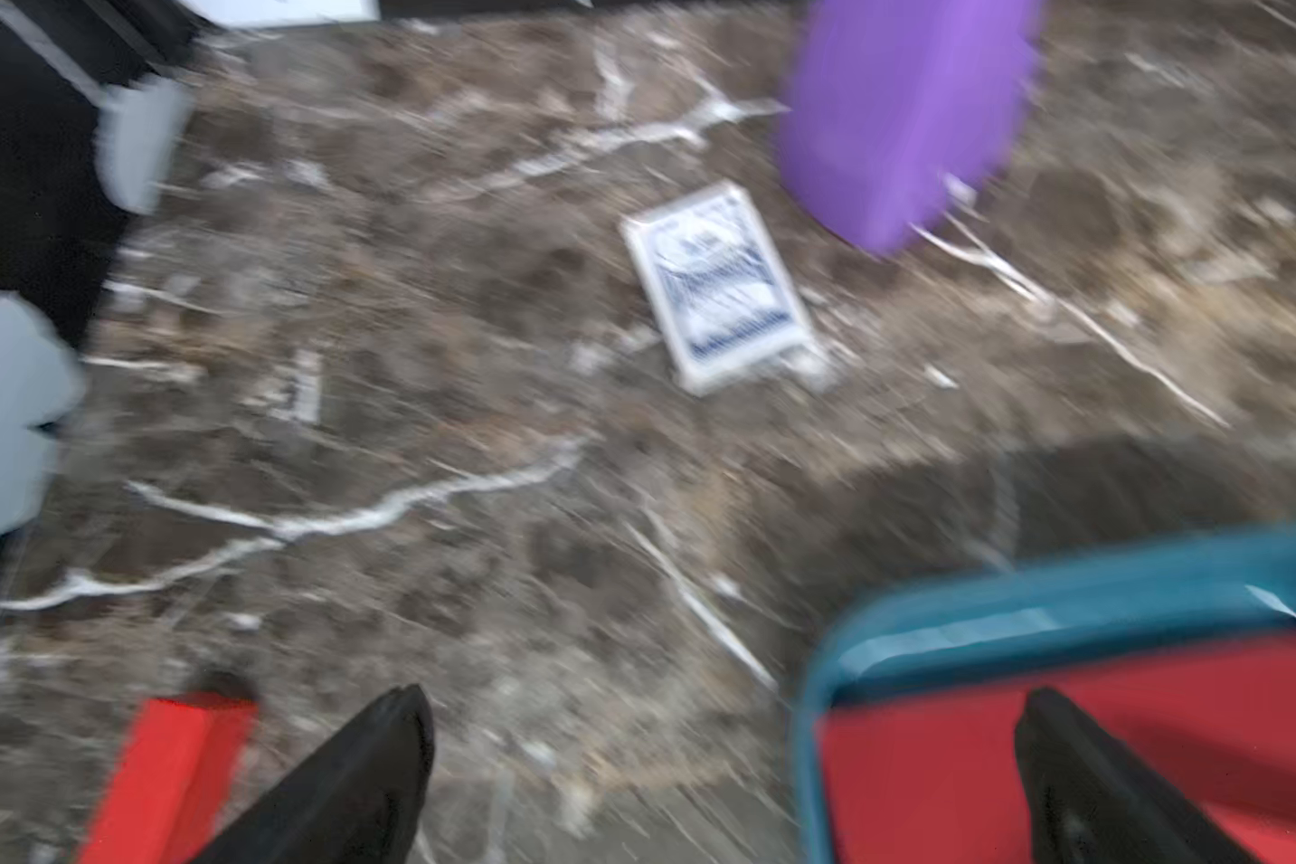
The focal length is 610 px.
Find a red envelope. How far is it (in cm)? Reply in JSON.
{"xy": [1262, 735], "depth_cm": 21.0}
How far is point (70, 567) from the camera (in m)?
0.297
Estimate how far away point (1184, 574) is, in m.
0.235
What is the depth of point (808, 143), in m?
0.310
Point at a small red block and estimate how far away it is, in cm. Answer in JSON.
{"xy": [169, 783], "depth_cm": 23.4}
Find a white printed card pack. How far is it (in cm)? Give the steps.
Pixel: (712, 285)
Edge pixels: (684, 196), (752, 369)
Span in pixels = √((752 - 684)² + (369 - 196)²) = 186 px
Real span ≈ 9.9 cm
Depth = focal length · real span / span in pixels = 610 · 9.9 / 186 = 32.5 cm
